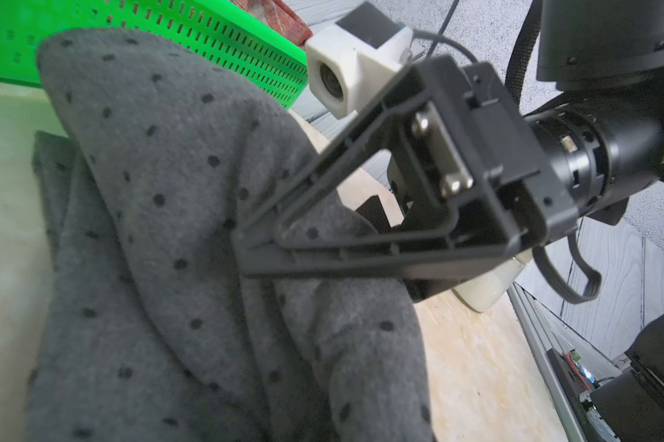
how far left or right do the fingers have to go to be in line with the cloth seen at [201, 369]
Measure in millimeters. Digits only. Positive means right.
-57
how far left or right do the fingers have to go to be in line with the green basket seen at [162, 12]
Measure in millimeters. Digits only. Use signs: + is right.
-124
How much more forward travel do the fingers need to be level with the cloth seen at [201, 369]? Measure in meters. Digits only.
0.006
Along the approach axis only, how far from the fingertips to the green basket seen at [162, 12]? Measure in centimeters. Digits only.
15.3
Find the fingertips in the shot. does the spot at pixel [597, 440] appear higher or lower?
lower
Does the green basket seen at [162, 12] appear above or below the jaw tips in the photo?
above
